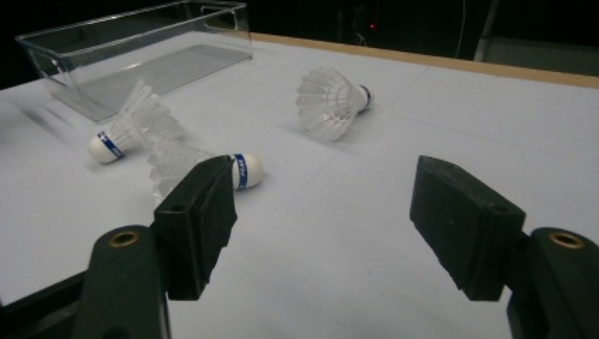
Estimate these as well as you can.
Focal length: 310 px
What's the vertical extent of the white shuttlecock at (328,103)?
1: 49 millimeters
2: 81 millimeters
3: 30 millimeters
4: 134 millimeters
1
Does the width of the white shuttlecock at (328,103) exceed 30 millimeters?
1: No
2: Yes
2
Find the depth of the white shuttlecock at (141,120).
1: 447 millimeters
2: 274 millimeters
2
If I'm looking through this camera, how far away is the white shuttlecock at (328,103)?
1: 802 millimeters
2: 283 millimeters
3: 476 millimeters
2
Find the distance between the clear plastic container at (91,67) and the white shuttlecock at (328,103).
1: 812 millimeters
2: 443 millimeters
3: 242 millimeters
3
